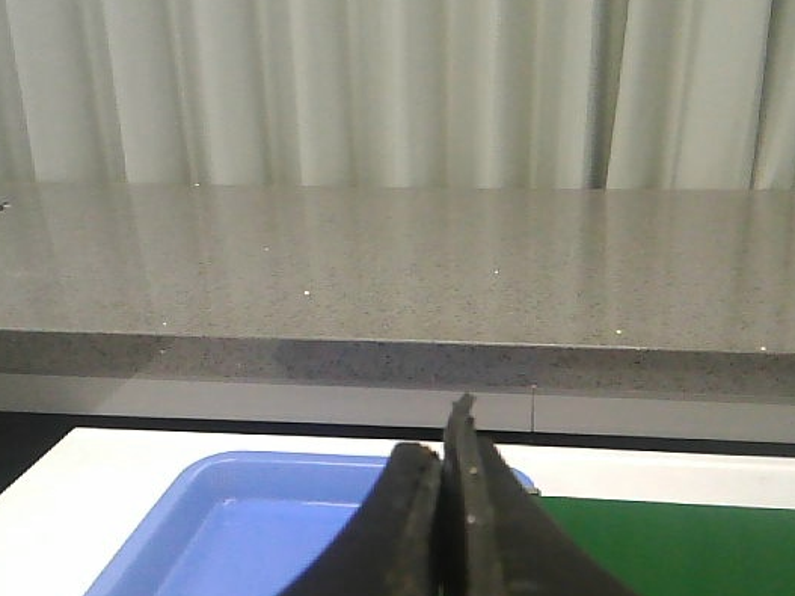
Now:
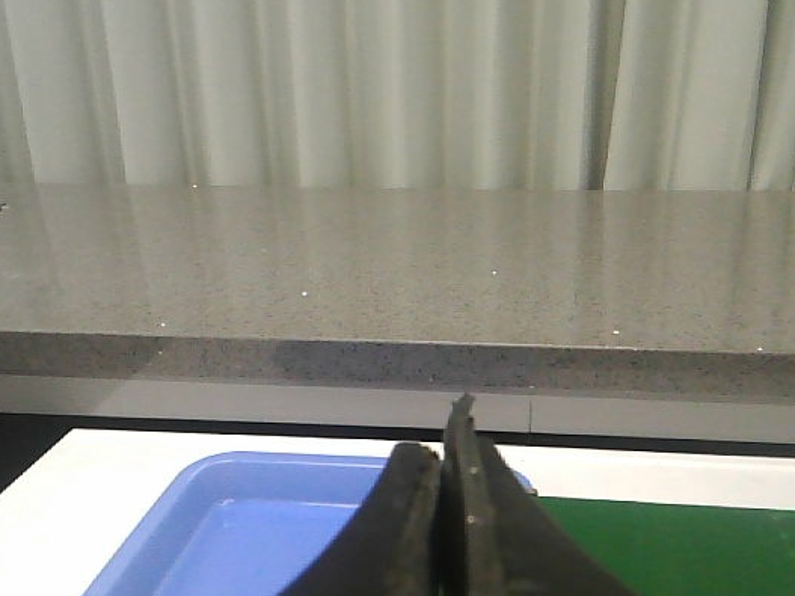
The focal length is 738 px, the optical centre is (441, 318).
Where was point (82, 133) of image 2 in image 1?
[83, 132]
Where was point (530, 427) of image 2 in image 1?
[532, 427]
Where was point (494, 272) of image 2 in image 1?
[496, 271]
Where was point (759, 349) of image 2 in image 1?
[762, 348]
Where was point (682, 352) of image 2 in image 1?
[685, 351]
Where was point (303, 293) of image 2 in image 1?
[305, 292]
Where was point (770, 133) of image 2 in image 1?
[772, 132]
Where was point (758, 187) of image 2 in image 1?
[760, 187]
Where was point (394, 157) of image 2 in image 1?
[396, 156]
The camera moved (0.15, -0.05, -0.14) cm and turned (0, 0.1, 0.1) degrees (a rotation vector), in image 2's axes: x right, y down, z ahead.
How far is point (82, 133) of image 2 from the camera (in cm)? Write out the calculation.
Match in image 1: (83, 132)
Lens distortion: small
Corrected for the turn = (83, 132) rotated by (0, -0.1, -0.1) degrees = (81, 132)
Shift in x = 81 − 82 = -1 px, too small to triangulate
Depth ≈ 119.7 cm
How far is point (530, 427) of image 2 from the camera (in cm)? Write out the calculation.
Match in image 1: (532, 427)
Lens distortion: small
Corrected for the turn = (532, 427) rotated by (0, -0.1, -0.1) degrees = (531, 427)
Shift in x = 531 − 530 = 1 px, too small to triangulate
Depth ≈ 63.6 cm
